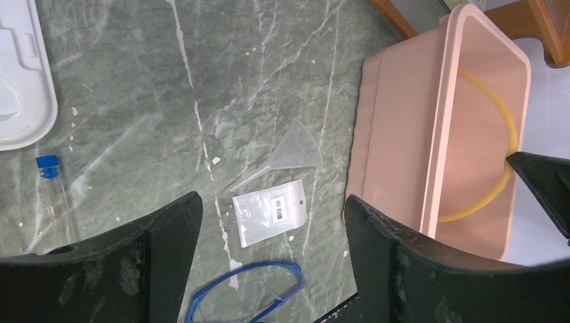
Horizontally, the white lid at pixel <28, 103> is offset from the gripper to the left.
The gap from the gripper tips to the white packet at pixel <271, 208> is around 0.198 m.
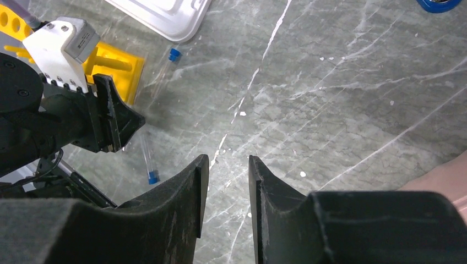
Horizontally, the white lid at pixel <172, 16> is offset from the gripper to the left.
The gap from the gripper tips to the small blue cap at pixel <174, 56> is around 0.258 m.
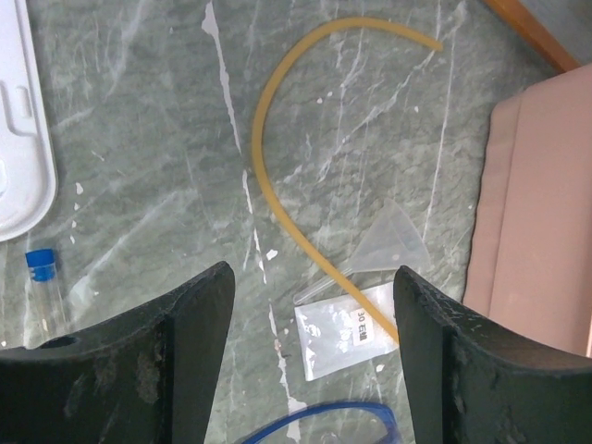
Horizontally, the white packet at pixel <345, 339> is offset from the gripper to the right.
